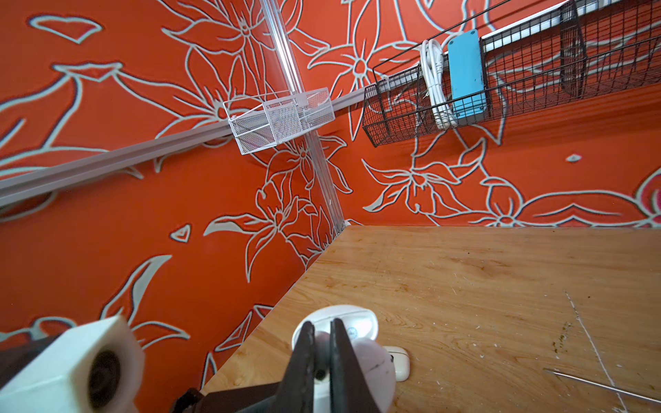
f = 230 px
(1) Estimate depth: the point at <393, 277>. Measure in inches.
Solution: 21 inches, roughly.
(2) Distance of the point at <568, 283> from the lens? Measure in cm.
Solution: About 39 centimeters from the camera.
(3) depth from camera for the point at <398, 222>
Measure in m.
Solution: The depth is 0.77 meters.
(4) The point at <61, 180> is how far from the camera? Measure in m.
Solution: Estimated at 0.35 meters.
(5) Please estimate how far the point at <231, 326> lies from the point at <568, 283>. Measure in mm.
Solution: Best guess: 677 millimeters.
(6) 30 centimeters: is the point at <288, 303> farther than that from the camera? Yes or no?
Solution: Yes
